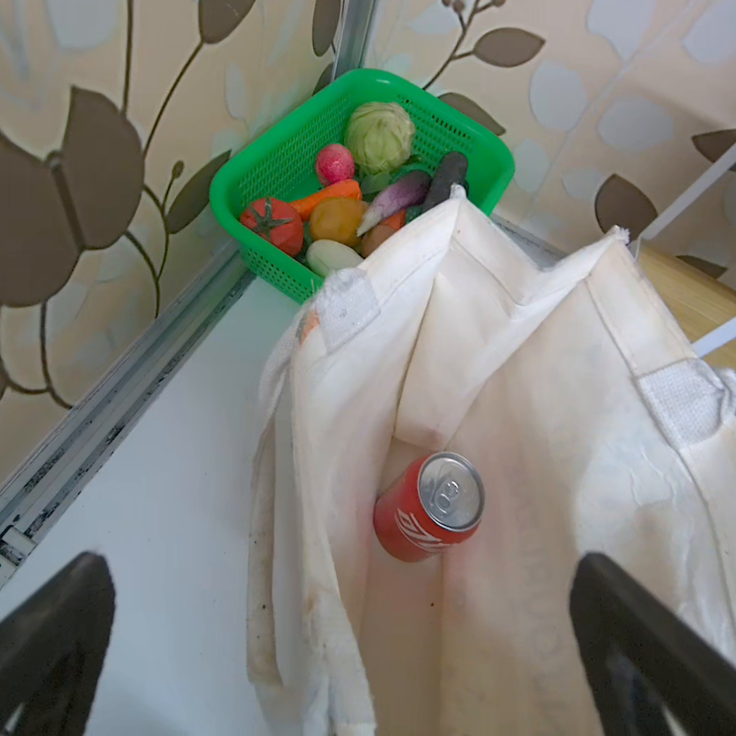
How close are the fingertips to the can, distance-wise, in centimetres? A rough figure will do. -> 27
